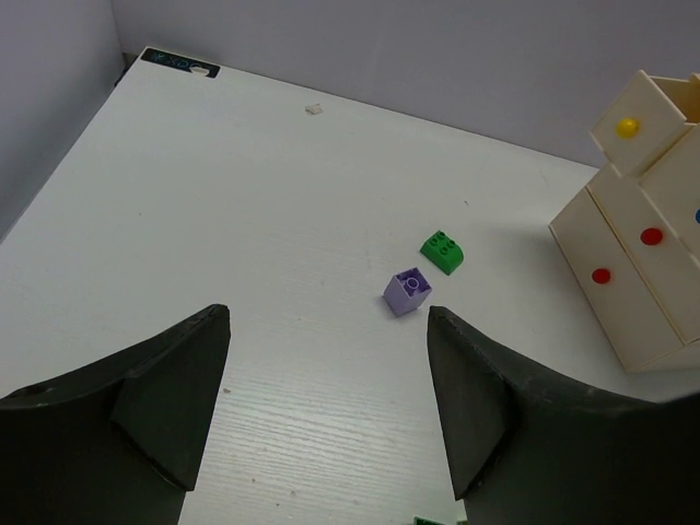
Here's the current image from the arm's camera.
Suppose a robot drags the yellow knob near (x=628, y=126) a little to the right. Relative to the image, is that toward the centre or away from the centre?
Away from the centre.

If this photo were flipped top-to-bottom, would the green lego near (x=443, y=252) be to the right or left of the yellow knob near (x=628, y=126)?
Left.

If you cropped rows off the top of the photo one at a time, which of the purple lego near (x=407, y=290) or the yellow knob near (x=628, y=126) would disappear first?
The yellow knob.

